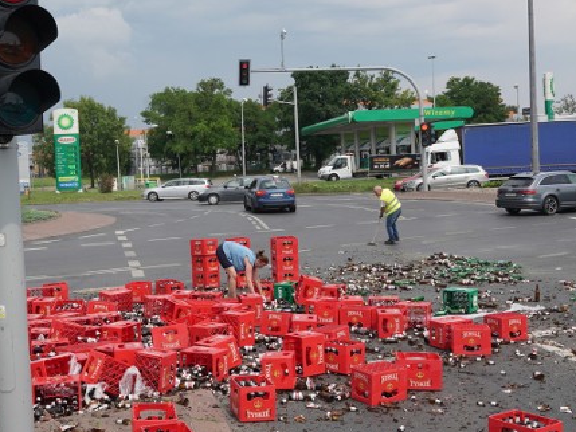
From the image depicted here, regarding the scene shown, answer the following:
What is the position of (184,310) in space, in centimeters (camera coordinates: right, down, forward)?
(-134, 122, 994)

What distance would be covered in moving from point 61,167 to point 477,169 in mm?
28380

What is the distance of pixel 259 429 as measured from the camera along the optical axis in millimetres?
6505

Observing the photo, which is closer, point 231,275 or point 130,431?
point 130,431

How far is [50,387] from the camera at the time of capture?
22.6 feet

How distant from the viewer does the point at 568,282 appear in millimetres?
13881

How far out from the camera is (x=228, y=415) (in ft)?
22.6

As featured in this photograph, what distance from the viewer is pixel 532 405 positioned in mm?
7128

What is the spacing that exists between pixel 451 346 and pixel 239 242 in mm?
5035

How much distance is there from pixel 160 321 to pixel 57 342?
2.82m

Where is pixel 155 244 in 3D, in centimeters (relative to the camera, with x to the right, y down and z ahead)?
(-385, 84, 2220)

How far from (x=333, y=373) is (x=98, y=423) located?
2614mm

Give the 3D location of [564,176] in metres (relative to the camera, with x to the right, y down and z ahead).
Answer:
(9.71, -1.42, 28.20)

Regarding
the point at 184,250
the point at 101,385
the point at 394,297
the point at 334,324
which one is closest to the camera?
the point at 101,385

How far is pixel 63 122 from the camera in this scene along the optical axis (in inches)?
2040

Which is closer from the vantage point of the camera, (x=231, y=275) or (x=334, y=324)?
(x=334, y=324)

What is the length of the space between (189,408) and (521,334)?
4.51 metres

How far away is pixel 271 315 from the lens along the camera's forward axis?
973 cm

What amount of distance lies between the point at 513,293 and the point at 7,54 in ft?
34.1

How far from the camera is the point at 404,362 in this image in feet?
24.2

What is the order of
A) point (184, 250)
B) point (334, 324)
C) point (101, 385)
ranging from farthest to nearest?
point (184, 250) > point (334, 324) > point (101, 385)

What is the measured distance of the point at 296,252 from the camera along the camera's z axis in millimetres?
13761

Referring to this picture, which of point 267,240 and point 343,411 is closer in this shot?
point 343,411
